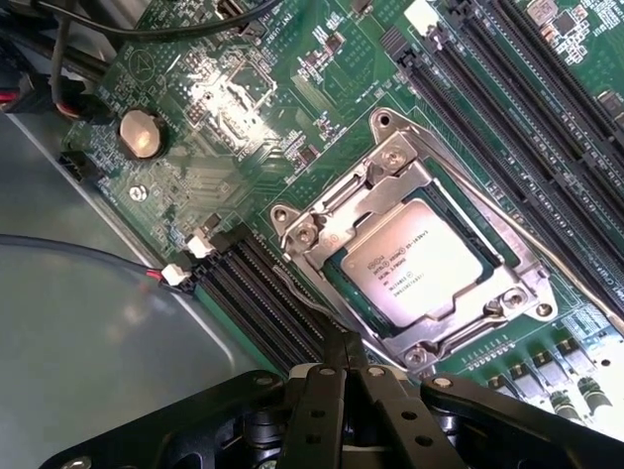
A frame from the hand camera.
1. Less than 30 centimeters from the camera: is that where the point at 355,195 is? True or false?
true
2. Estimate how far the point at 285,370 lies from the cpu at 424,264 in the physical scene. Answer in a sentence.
Measured point to point, the cpu at 424,264 and the point at 285,370 are 8.7 centimeters apart.
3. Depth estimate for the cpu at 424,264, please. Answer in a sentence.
Along the camera's viewing axis, the cpu at 424,264 is 14.9 centimeters out.
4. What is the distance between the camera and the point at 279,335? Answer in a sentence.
The camera's distance to the point at 279,335 comes out to 18.1 centimeters.
